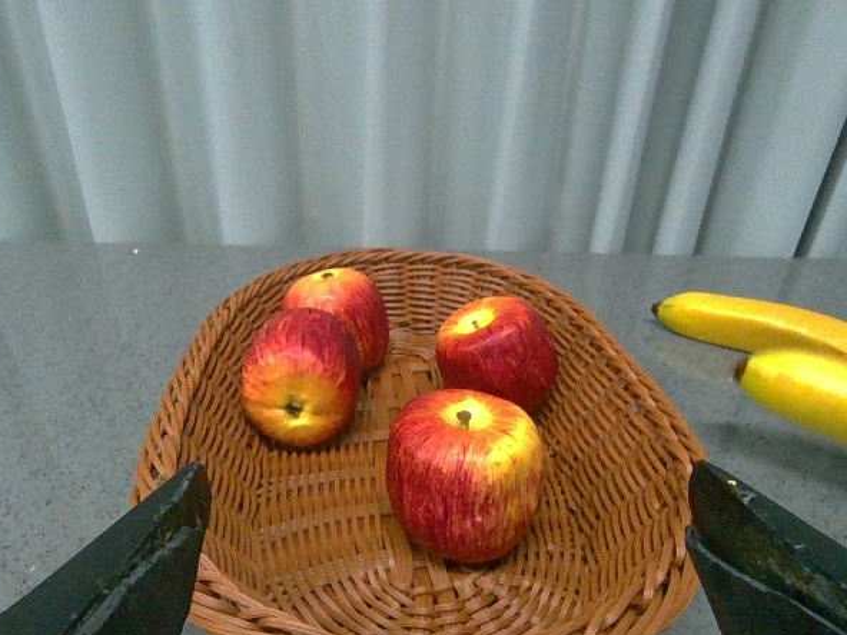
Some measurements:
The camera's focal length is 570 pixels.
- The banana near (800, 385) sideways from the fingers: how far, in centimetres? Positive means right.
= +21.7
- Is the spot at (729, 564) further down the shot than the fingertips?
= yes
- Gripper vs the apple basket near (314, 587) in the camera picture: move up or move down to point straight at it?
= down
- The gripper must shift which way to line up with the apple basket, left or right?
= left
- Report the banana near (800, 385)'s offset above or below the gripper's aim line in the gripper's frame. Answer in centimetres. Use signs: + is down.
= +10.2
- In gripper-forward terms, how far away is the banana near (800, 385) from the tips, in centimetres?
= 18.2
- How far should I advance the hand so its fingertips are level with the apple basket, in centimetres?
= 8.1
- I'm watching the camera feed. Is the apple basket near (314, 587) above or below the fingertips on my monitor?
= below
